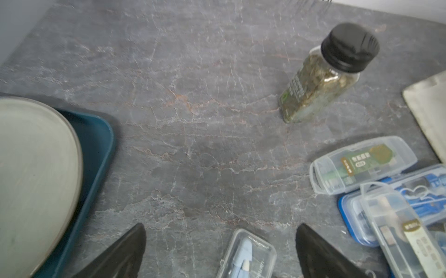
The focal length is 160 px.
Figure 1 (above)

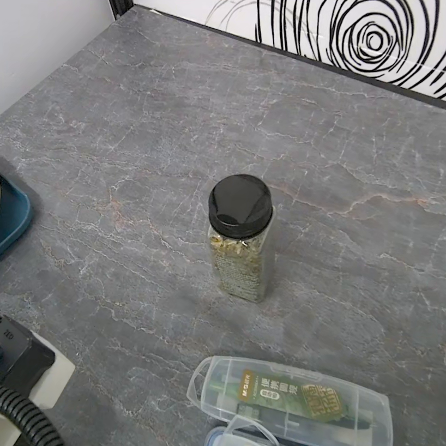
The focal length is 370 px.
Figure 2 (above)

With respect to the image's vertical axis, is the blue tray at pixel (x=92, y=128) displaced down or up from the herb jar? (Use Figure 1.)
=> down
